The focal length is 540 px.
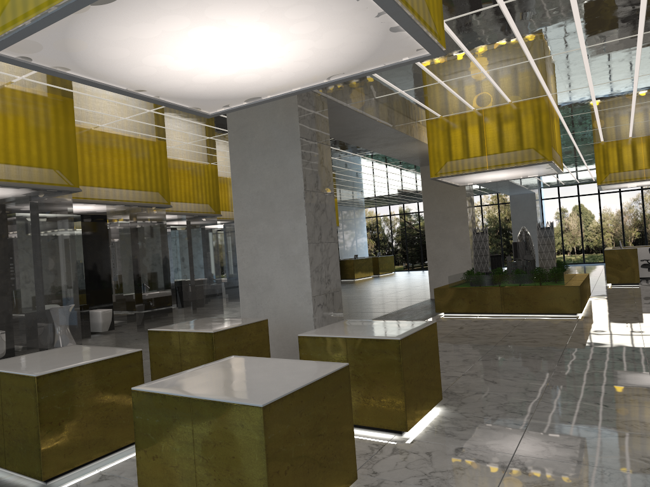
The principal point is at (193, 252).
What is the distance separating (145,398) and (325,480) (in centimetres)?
162

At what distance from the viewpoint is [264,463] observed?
376 cm

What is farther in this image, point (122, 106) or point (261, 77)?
point (122, 106)

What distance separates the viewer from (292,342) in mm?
10387

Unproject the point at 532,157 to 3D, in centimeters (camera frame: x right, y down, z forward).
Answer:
(912, -253, 1457)

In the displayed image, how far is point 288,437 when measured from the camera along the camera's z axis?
4006 mm

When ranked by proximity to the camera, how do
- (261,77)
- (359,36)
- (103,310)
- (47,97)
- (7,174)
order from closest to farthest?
(359,36) → (261,77) → (7,174) → (47,97) → (103,310)

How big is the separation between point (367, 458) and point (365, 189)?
99.0 ft

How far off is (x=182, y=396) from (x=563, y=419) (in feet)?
16.7

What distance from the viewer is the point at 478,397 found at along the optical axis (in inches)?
299

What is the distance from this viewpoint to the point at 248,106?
6989 millimetres

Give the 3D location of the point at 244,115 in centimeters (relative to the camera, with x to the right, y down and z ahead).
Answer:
(104, -274, 1089)

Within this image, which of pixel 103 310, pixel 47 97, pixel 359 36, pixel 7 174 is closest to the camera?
pixel 359 36

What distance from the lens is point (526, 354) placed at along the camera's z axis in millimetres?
10159

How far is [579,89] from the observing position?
45.4 ft

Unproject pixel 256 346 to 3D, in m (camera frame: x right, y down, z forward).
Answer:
(1.00, 1.51, 8.60)

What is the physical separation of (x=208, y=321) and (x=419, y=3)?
563cm

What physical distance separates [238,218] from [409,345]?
5.29 m

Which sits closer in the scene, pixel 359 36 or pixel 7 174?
pixel 359 36

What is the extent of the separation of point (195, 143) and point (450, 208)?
36.0ft

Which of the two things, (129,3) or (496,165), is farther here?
(496,165)

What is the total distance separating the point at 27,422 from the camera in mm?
5491

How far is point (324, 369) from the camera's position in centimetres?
476
